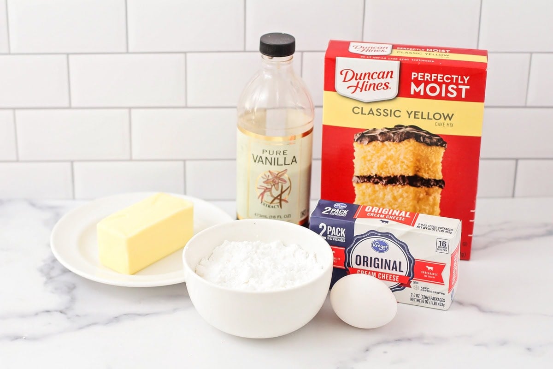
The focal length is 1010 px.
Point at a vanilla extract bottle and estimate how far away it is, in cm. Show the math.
Position in the image: (274, 138)
Edges: (273, 217), (277, 33)
Size in pixels = √((277 − 273)² + (217 − 33)²) = 184 px
Physical size ≈ 16.6 cm
Depth = focal length × physical size ÷ size in pixels = 1010 × 16.6 ÷ 184 = 91.1 cm
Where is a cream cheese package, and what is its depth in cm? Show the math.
Position in the image: (393, 249)
Edges: (311, 216), (457, 275)
Size in pixels = √((457 − 311)² + (275 − 216)²) = 157 px
Physical size ≈ 13.3 cm
Depth = focal length × physical size ÷ size in pixels = 1010 × 13.3 ÷ 157 = 85.6 cm
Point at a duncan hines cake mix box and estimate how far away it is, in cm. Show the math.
Position in the image: (403, 128)
Edges: (360, 42), (463, 258)
Size in pixels = √((463 − 360)² + (258 − 42)²) = 239 px
Physical size ≈ 21.2 cm
Depth = focal length × physical size ÷ size in pixels = 1010 × 21.2 ÷ 239 = 89.6 cm
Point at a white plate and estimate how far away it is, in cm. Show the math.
Position in the image: (85, 242)
Edges: (51, 246), (230, 219)
Size in pixels = √((230 − 51)² + (246 − 219)²) = 181 px
Physical size ≈ 16.6 cm
Depth = focal length × physical size ÷ size in pixels = 1010 × 16.6 ÷ 181 = 92.6 cm
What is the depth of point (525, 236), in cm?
97.3
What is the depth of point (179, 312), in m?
0.852
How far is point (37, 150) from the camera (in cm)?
101.4
